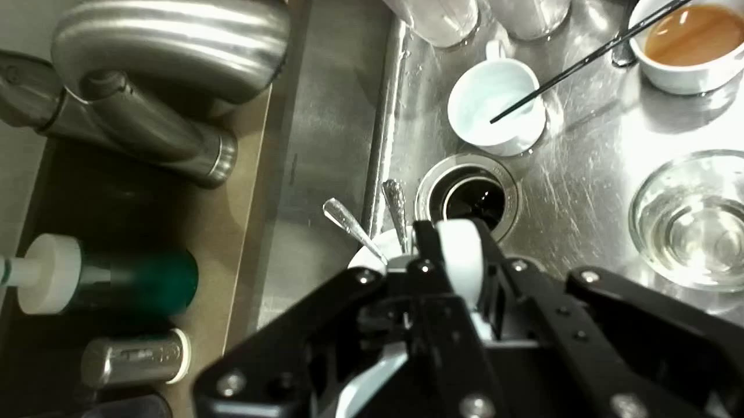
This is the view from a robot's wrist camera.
Prompt: Say the depth of the white cup at (492, 86). I need it in centimetres. Number only.
Response: 42.4

Prompt: Teleop here, how wide is the white cup at (492, 86) so I can set the jaws, in centimetres? Number only.
Response: 10.1

Prompt: What's the depth to the metal spoon at (337, 212), in centimetres? Number only.
Response: 45.2

